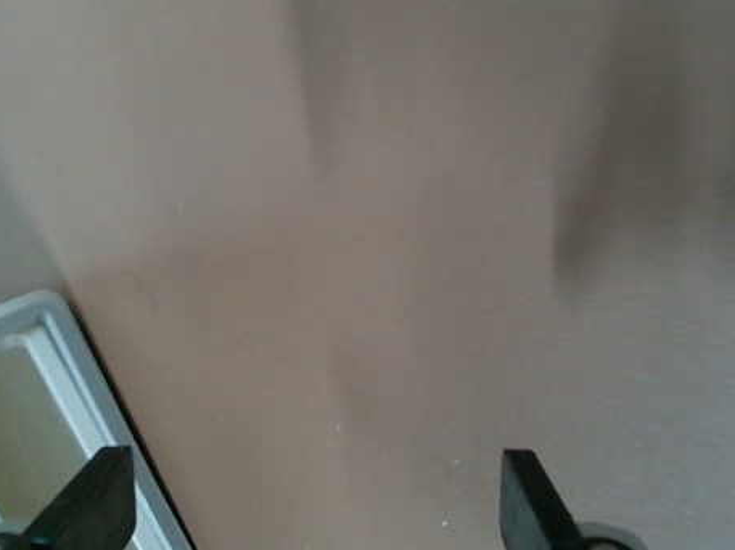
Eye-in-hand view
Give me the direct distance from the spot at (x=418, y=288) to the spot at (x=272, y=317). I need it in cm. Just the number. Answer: 8.1
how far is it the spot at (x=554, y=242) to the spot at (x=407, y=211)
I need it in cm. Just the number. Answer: 5.0
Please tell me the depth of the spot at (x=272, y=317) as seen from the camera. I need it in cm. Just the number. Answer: 27.4
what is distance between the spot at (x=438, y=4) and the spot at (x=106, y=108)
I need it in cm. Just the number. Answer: 17.4
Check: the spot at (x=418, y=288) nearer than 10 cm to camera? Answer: No
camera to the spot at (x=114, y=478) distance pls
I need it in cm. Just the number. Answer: 13.9
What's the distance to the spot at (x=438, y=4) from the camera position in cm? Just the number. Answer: 17.5
